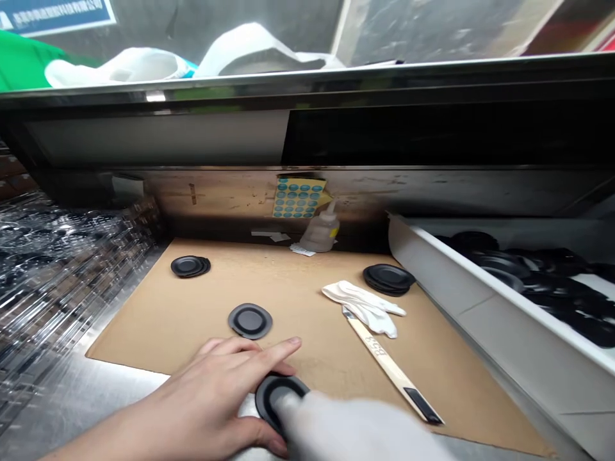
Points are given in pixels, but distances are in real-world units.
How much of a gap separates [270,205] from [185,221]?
0.230 m

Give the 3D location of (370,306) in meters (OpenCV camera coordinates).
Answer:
(0.086, 0.152, 0.370)

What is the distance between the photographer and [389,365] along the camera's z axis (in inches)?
12.15

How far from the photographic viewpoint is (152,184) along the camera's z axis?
0.362 m

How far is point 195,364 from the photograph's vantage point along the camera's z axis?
19.6 cm

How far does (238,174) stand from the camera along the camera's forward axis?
15.62 inches

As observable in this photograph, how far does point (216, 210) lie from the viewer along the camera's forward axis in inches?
18.03

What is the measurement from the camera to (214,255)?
0.412 meters

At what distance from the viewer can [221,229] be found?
1.659ft

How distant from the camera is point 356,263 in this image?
1.626 ft

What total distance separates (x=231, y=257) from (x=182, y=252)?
0.375 ft

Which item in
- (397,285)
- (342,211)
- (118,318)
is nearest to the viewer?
(118,318)

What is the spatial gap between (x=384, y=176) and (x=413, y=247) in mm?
180

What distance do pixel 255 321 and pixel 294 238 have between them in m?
0.278

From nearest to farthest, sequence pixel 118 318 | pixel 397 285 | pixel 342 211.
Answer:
1. pixel 118 318
2. pixel 397 285
3. pixel 342 211

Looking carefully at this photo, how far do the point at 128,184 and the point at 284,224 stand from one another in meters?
0.389

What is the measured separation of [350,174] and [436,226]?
0.265 m

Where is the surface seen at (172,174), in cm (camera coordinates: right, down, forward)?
(-27.0, -16.1, 35.9)

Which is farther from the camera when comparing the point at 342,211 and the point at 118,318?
the point at 342,211

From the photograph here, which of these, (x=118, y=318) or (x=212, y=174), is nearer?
(x=118, y=318)

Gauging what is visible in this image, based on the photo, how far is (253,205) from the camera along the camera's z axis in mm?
460

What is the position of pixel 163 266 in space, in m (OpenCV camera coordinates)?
(-0.280, 0.100, 0.343)

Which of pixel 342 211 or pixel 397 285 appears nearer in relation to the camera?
pixel 397 285
